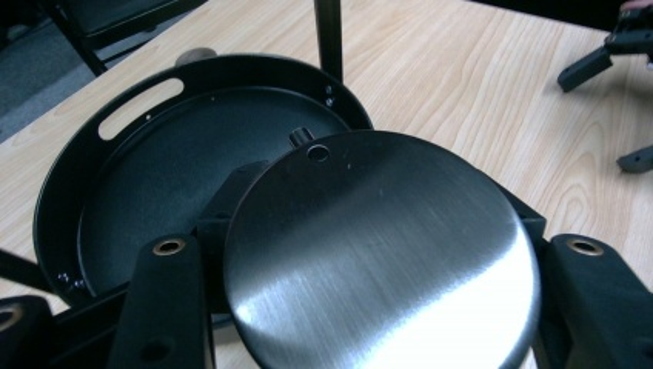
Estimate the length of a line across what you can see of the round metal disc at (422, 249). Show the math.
Actual span ≈ 6.3 cm
Edge pixels: (227, 249), (530, 249)
Span in the image = 530 − 227 = 303 px
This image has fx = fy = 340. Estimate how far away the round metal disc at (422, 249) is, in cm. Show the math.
Distance = focal length × actual span / span in the image = 340 × 6.3 / 303 = 7.1 cm
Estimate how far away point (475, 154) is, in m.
0.283
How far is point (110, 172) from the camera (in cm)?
29.8
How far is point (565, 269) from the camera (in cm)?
6.6
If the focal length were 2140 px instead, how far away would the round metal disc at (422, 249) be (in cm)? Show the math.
Distance = focal length × actual span / span in the image = 2140 × 6.3 / 303 = 44.5 cm
